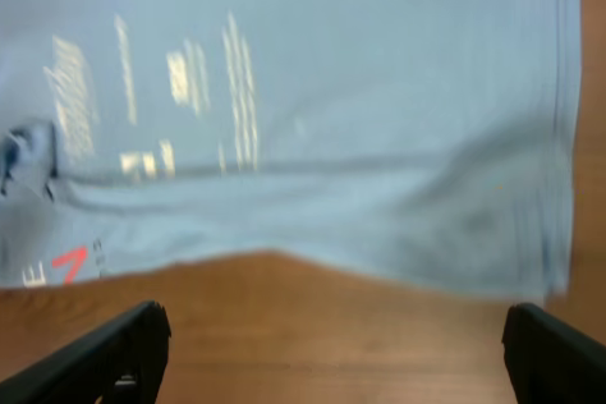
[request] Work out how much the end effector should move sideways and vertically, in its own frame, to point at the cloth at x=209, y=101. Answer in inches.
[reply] left by 4.5 in / down by 1.0 in
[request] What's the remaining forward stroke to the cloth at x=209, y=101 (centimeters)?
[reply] about 29.1 cm
